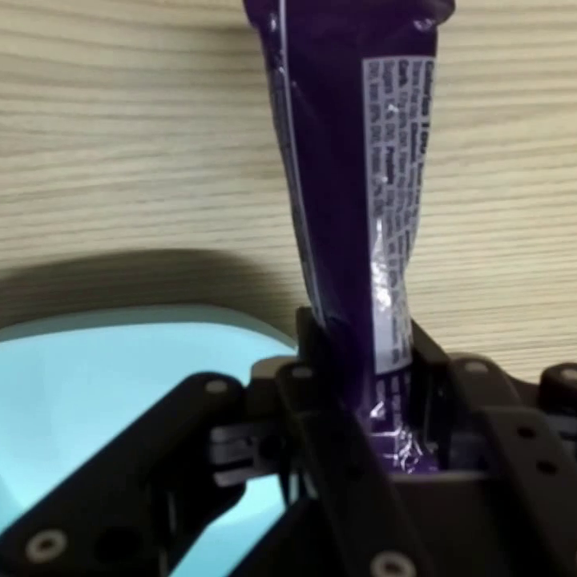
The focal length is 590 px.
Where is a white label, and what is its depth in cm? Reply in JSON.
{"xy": [396, 74], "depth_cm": 11.2}
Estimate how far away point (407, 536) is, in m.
0.076
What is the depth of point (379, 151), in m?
0.116
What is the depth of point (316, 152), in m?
0.118
